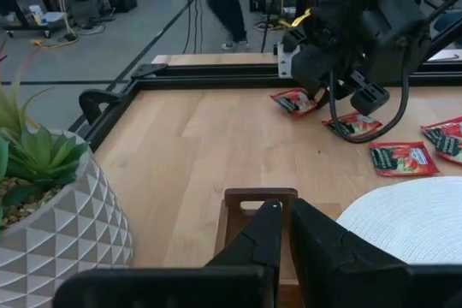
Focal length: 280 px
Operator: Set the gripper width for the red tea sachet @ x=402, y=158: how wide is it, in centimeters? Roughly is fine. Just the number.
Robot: 7
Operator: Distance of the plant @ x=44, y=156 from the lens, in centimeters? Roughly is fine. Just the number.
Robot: 20
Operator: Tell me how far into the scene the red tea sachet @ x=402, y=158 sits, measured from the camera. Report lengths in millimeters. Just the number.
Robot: 367
